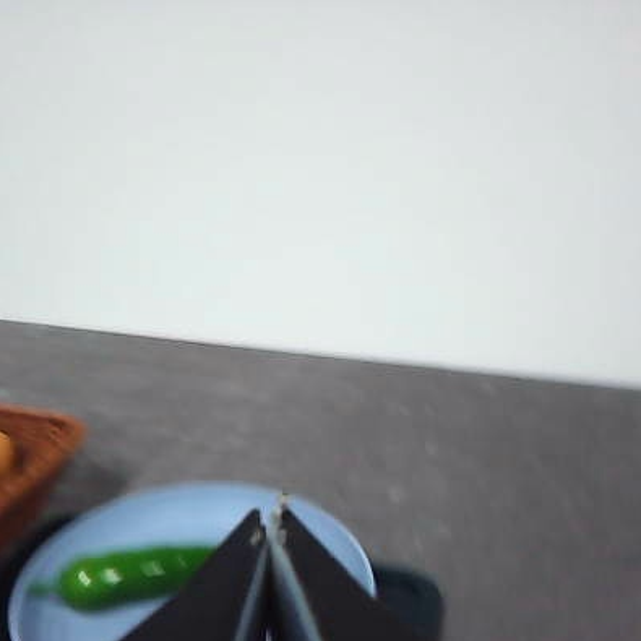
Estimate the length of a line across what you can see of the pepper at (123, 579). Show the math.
Physical size ≈ 3.0 cm
Endpoints: (119, 550), (127, 603)
Size in the image = √((127 - 119)² + (603 - 550)²) = 54 px
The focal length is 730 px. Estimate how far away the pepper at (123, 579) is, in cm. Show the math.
Depth = focal length · physical size / size in the image = 730 · 3.0 / 54 = 40.6 cm
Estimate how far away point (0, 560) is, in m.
0.473
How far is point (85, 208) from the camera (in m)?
0.827
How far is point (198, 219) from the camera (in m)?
0.794
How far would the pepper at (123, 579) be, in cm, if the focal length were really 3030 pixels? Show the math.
Depth = focal length · physical size / size in the image = 3030 · 3.0 / 54 = 168.3 cm
